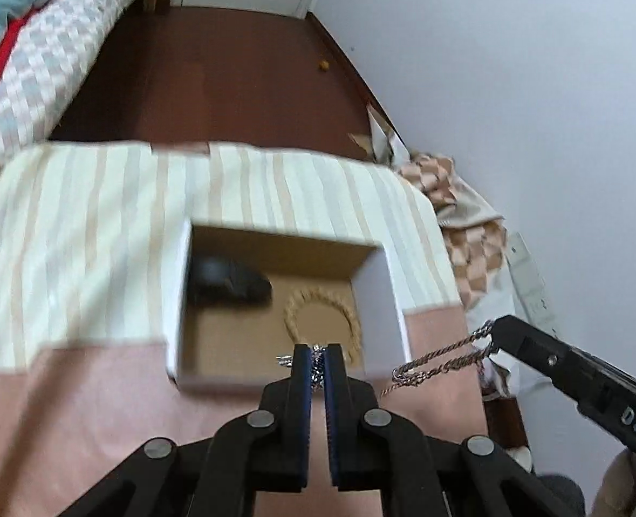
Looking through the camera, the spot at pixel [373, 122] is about 92.2 centimeters away.
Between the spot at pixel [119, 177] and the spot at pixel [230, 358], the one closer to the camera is the spot at pixel [230, 358].
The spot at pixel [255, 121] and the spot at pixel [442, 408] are 112.0 centimeters apart.
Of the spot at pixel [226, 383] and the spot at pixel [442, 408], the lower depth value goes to the spot at pixel [226, 383].
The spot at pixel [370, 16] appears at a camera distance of 128.8 centimeters.
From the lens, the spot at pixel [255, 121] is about 113.4 centimeters away.
